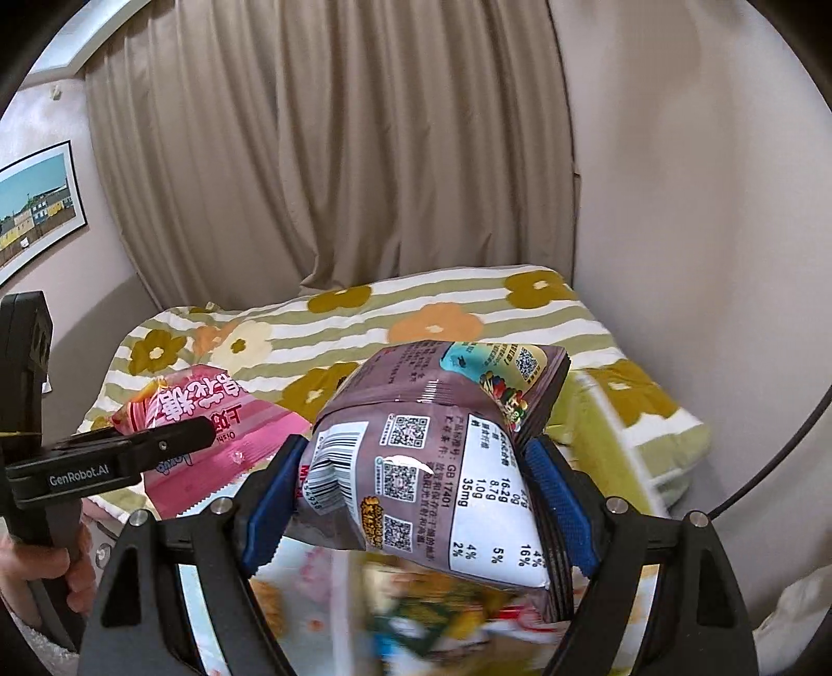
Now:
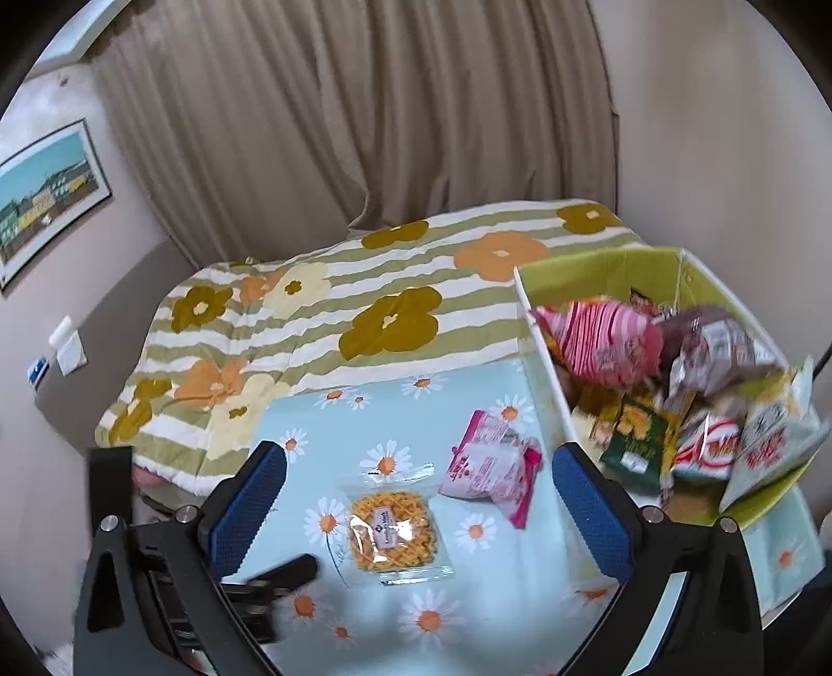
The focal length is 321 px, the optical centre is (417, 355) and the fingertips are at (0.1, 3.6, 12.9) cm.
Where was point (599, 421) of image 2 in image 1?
[399, 576]
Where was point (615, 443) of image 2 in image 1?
[398, 605]
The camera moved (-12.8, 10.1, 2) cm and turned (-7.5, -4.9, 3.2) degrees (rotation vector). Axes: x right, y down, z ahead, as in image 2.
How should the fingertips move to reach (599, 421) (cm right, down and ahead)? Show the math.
In image 1: (399, 576)
Lens distortion: too large to triangulate
Estimated depth ≈ 22.3 cm
Right of the camera ≈ 14.6 cm
Down from the camera ≈ 5.3 cm
Offset = (right, down, depth) - fingertips = (14.6, 5.3, 22.3) - (0.1, 3.6, 12.9) = (14.5, 1.7, 9.4) cm
If I closed now, would that point be between the fingertips? no
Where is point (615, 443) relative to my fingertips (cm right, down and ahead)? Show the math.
In image 1: (398, 605)
Lens distortion: too large to triangulate
Estimated depth ≈ 19.2 cm
Right of the camera ≈ 14.2 cm
Down from the camera ≈ 6.3 cm
Offset = (right, down, depth) - fingertips = (14.2, 6.3, 19.2) - (0.1, 3.6, 12.9) = (14.1, 2.7, 6.3) cm
If I closed now, would that point be between the fingertips? no
